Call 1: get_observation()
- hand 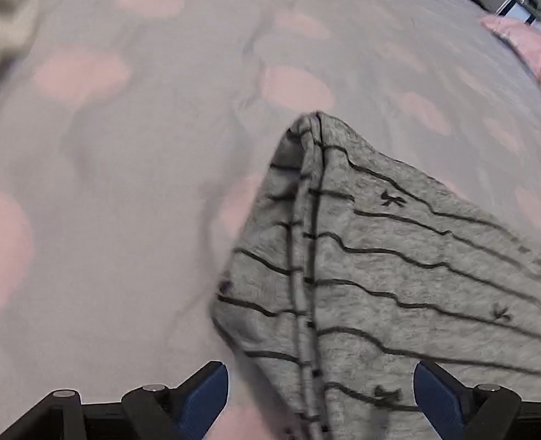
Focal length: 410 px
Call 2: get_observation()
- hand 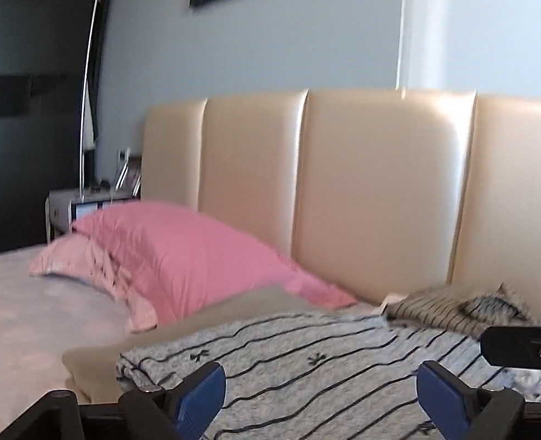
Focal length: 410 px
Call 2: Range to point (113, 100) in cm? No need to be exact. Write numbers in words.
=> two hundred fifteen centimetres
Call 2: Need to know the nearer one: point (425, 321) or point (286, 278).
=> point (425, 321)
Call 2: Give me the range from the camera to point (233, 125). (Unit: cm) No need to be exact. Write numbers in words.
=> one hundred thirty centimetres
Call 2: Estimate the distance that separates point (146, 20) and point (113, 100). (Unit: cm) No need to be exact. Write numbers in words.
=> fifty centimetres
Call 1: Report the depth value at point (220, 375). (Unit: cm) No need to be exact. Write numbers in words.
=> twelve centimetres
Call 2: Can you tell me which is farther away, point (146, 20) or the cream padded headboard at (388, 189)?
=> point (146, 20)
